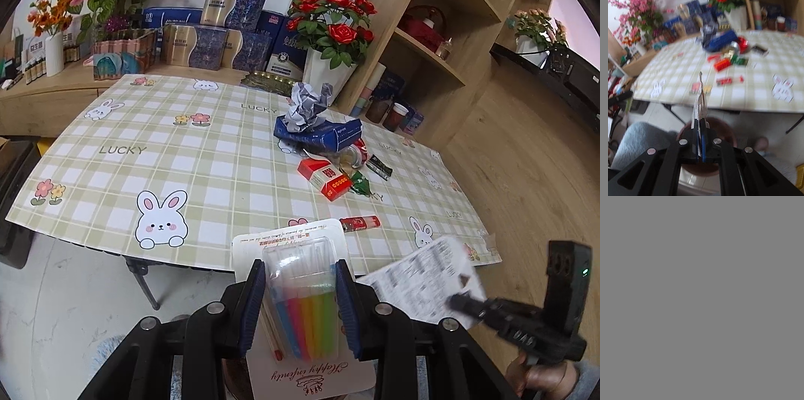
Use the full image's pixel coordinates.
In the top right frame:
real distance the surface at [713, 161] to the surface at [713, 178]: 66.4 centimeters.
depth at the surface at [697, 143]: 8.0 centimeters.
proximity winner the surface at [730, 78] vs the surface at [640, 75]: The surface at [730, 78].
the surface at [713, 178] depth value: 51.4 centimeters.
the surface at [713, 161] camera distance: 6.7 centimeters.
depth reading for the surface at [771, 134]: 56.6 centimeters.
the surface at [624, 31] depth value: 65.1 centimeters.
